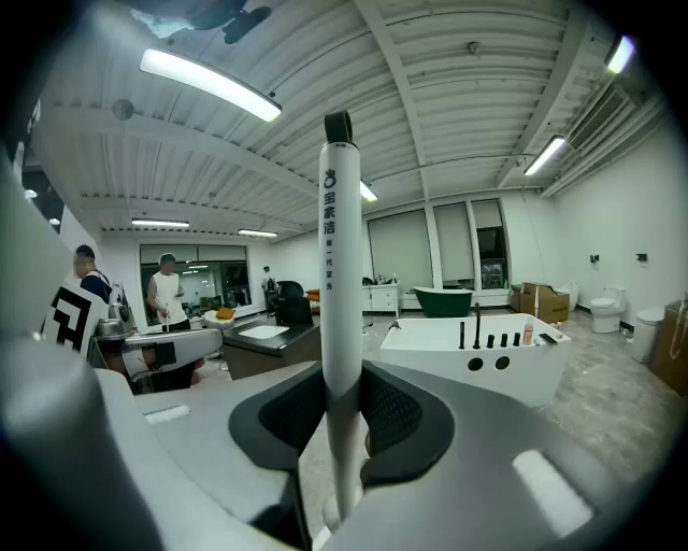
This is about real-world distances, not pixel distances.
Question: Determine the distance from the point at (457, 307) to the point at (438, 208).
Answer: Around 2.28 m, point to point.

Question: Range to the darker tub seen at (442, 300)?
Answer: 2.83 m from the camera.

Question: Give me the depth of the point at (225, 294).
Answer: 4.47 m from the camera.

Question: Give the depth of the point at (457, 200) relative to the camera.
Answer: 3.03 m or so.

